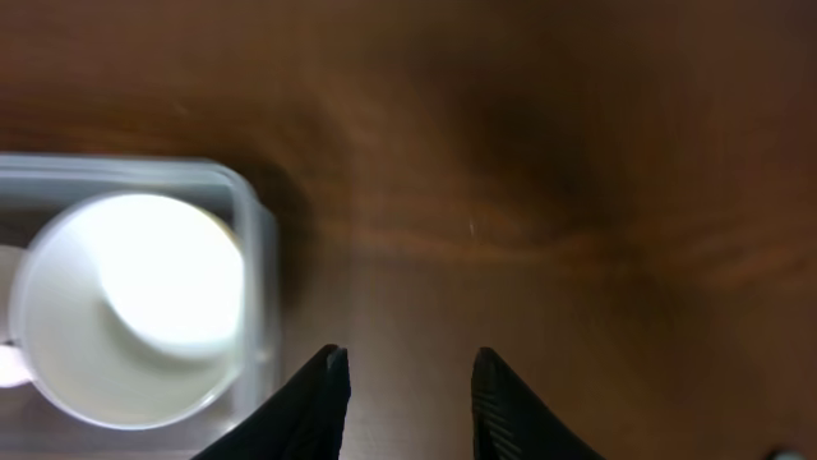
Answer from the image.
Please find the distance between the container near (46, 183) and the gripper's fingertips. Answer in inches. 12.0in
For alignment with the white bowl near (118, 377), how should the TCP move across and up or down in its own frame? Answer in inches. Left 6.4in; down 4.0in
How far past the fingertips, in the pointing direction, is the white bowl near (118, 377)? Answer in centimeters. 10.4cm
